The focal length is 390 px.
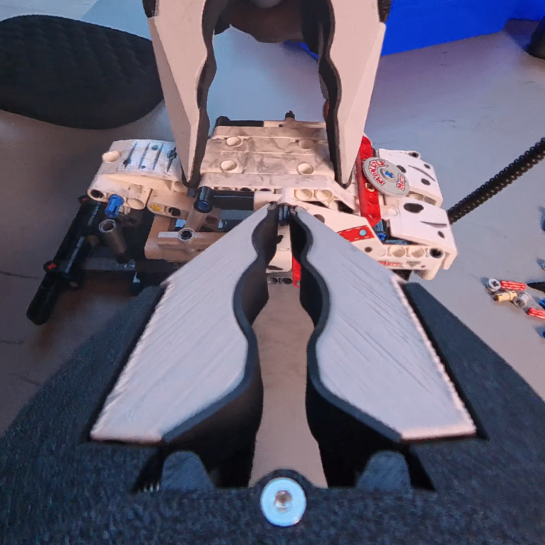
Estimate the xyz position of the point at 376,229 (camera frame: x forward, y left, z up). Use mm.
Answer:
(162, -44, 19)

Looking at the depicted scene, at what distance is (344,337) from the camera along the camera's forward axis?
8.2 centimetres

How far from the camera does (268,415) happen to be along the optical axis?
190 millimetres

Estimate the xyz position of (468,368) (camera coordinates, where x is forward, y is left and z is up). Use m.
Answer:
(0.075, -0.038, -0.018)

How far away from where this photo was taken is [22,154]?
0.916 ft

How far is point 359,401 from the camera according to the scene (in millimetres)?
70

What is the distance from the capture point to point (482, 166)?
0.305 meters

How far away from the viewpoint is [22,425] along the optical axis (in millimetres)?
68

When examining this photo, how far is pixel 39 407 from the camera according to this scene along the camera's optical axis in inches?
2.79

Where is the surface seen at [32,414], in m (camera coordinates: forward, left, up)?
(0.070, 0.040, -0.023)

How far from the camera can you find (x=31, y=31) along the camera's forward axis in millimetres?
341

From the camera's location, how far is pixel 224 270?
0.333ft

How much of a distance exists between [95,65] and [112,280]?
205mm
